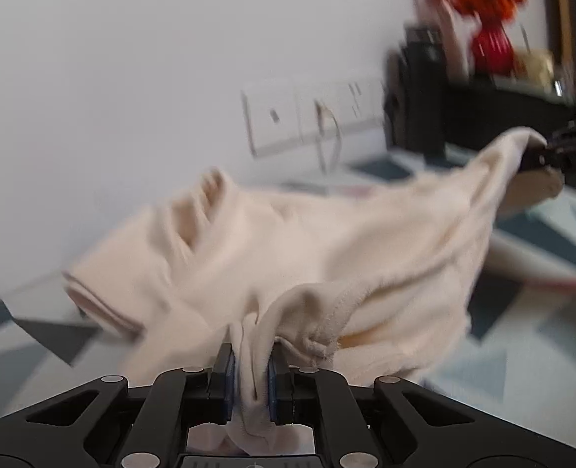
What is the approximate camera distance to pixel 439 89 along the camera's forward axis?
662 millimetres

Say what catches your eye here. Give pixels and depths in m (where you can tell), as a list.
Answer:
- patterned counter (566, 342): 0.246 m
- white wall (94, 68): 0.374 m
- cream cloth (293, 247)
- patterned tabletop (541, 347): 0.248 m

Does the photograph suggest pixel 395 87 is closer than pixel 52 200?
No

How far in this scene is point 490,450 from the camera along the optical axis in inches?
2.22

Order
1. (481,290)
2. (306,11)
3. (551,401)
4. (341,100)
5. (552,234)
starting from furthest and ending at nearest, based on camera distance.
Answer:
(341,100)
(306,11)
(552,234)
(481,290)
(551,401)

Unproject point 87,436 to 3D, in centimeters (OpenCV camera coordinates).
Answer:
(-4.0, 4.0, 5.9)

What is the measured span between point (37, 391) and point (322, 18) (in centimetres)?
62.8

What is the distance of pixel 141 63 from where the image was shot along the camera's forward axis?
1.335ft

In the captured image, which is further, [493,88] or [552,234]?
[493,88]

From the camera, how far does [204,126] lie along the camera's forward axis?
0.486m

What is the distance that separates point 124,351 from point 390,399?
277 millimetres

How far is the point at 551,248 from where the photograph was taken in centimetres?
37.1

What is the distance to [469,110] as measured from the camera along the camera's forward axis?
0.629m

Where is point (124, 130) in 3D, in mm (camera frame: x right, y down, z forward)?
(-202, -135, 425)

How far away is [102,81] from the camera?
1.268 ft

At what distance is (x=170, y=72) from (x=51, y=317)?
13.15 inches

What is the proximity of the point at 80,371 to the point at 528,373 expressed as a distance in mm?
372

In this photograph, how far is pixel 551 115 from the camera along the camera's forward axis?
499mm
